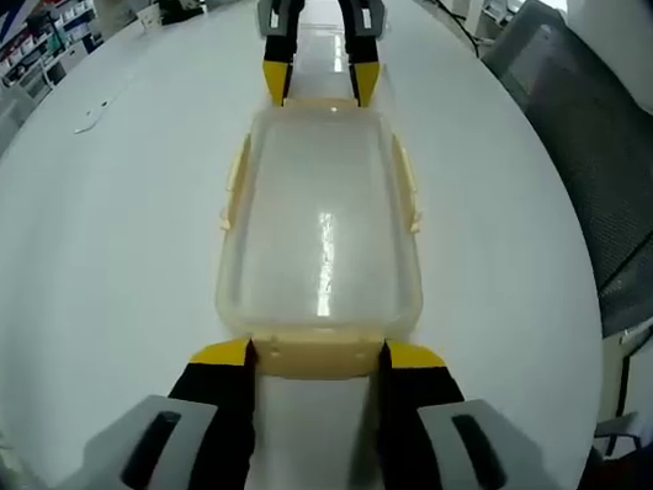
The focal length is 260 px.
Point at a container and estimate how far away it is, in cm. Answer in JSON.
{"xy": [320, 281], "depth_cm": 13.2}
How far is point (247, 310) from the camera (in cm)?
12.4
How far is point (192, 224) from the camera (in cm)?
16.0
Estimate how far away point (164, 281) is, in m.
0.140
